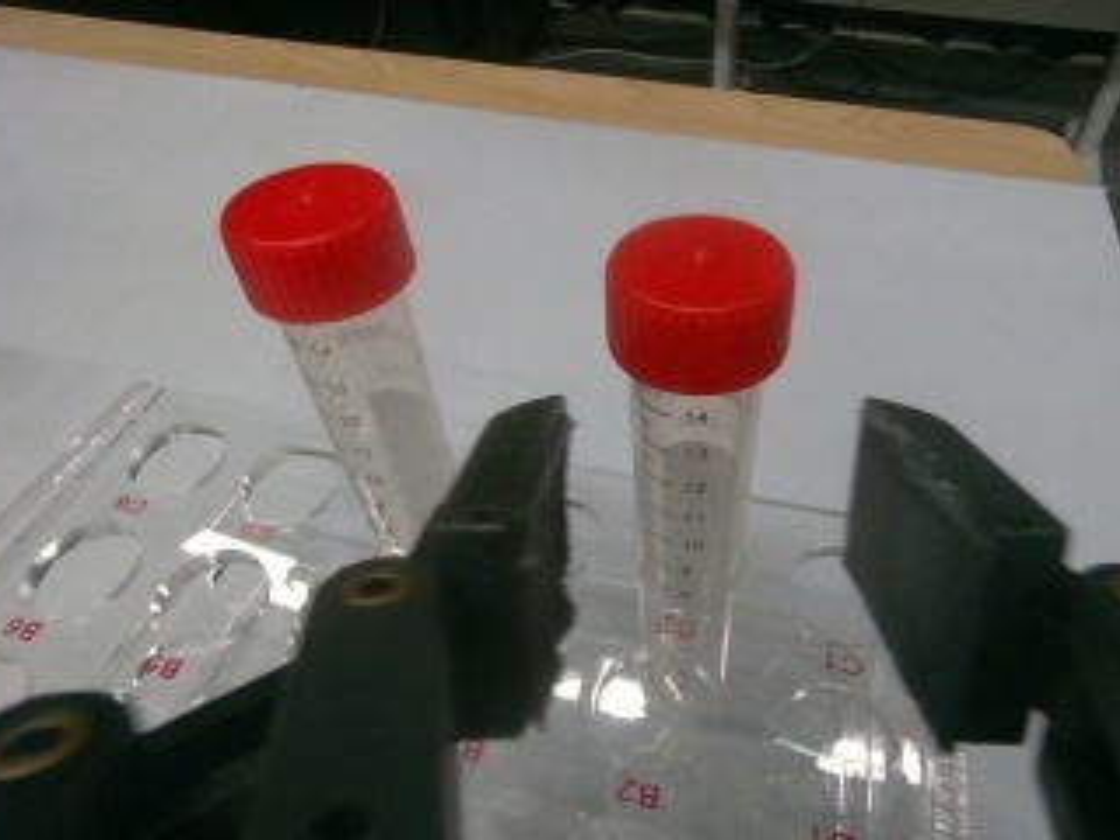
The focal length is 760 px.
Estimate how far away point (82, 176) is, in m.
0.35
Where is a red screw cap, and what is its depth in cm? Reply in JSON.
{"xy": [313, 236], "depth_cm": 8.5}
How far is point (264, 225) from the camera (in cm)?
8.7
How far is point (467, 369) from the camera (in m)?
0.26
